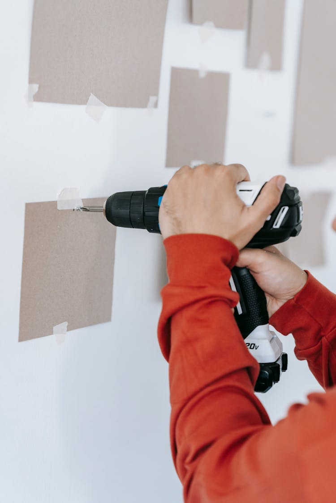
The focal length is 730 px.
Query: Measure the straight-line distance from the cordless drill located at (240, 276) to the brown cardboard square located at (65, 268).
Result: 18.2 cm
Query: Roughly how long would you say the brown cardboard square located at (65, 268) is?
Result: 14.3 cm
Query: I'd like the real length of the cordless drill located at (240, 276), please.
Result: 22.2 cm
